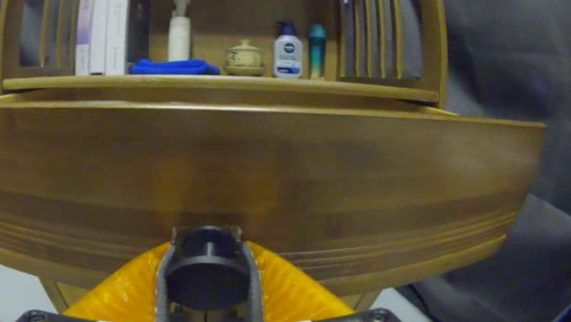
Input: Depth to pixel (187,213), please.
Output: The camera is 0.129 metres from pixel (187,213).
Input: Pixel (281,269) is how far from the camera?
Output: Around 0.117 metres.
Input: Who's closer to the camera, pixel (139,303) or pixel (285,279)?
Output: Pixel (139,303) is in front.
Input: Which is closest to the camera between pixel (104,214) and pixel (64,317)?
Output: It looks like pixel (64,317) is nearer.
